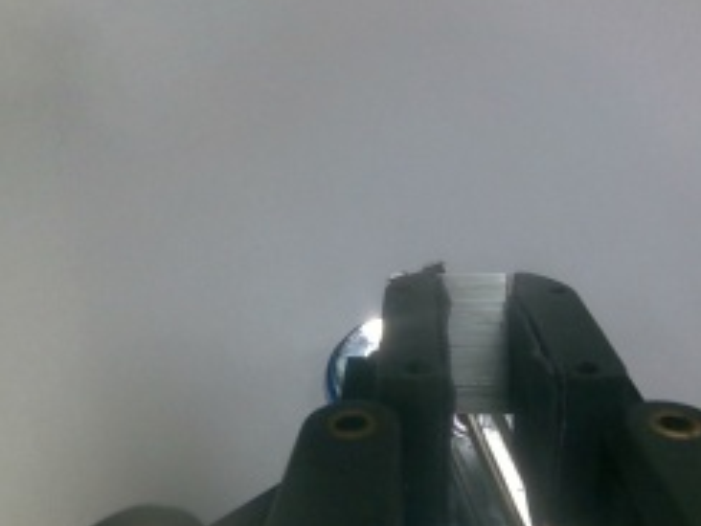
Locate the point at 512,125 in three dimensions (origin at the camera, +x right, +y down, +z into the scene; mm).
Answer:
(61, -51, 229)

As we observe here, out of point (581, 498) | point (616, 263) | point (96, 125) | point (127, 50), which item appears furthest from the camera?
point (127, 50)

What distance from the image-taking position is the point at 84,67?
10.74 inches

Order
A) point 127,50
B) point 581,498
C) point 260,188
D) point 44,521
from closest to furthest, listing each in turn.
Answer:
1. point 581,498
2. point 44,521
3. point 260,188
4. point 127,50

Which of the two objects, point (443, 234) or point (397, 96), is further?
point (397, 96)

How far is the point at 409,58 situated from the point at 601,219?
0.349 feet

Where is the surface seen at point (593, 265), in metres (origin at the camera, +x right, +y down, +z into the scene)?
(0.077, 0.001, 0.192)

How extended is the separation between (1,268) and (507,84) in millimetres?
191

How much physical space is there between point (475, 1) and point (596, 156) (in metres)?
0.101

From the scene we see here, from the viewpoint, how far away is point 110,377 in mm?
190

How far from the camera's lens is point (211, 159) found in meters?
0.236

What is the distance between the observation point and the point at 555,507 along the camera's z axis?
0.073 metres

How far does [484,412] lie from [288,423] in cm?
9.1

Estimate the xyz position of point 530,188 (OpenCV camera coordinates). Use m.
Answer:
(0.062, -0.026, 0.212)

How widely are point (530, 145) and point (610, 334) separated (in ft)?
0.261

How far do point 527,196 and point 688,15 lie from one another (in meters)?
0.125

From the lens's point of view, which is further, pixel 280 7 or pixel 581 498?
pixel 280 7

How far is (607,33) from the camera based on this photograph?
253 millimetres

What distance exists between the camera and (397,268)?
199 millimetres

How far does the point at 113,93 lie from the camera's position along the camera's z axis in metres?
0.262

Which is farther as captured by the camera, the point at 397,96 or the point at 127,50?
the point at 127,50

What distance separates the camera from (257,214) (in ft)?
0.717

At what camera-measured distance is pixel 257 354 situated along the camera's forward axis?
0.188 m
